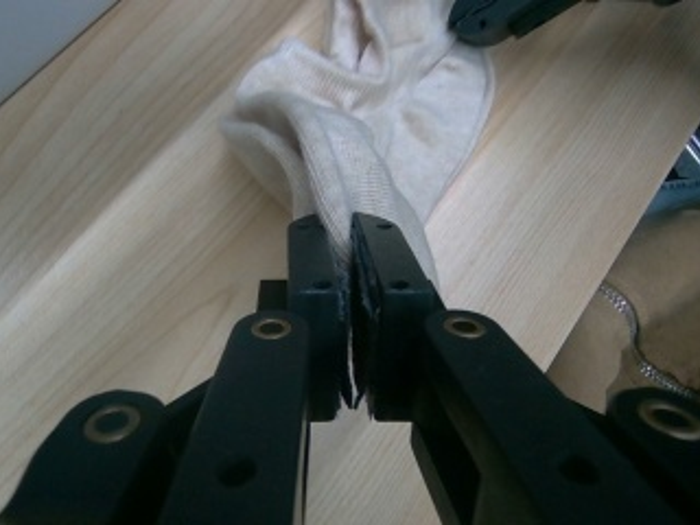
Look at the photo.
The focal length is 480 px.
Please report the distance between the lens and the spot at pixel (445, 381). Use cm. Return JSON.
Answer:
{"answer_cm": 6.8}
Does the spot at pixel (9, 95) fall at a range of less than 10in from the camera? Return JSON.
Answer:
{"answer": true}
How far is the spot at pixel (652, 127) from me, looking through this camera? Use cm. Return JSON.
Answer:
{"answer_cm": 24.5}
